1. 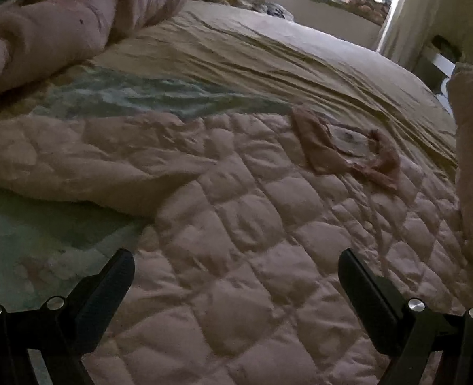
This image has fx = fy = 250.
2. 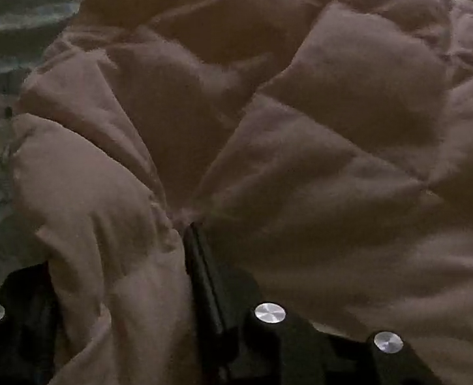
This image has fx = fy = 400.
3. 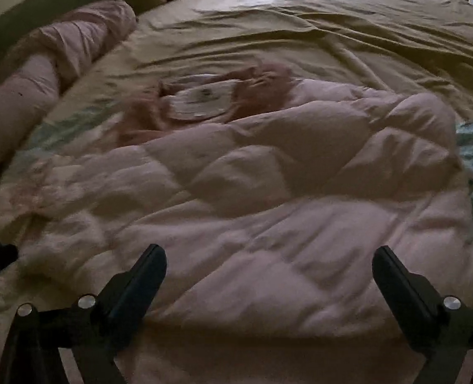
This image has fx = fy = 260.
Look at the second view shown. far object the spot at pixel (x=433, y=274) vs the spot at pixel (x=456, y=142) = The spot at pixel (x=456, y=142).
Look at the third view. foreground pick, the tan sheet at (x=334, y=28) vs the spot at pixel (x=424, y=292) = The spot at pixel (x=424, y=292).
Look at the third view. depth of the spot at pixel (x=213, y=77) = 0.353 meters.
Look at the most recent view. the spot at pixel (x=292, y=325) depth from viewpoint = 0.114 meters.
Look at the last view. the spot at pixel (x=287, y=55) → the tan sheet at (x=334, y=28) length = 0.137 meters.
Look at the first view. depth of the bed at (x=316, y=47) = 0.938 meters.
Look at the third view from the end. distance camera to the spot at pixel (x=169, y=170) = 0.293 meters.
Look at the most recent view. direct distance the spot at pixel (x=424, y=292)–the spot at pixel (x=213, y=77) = 0.367 meters.
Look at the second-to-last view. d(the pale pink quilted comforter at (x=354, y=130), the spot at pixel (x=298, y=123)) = 0.021 meters.
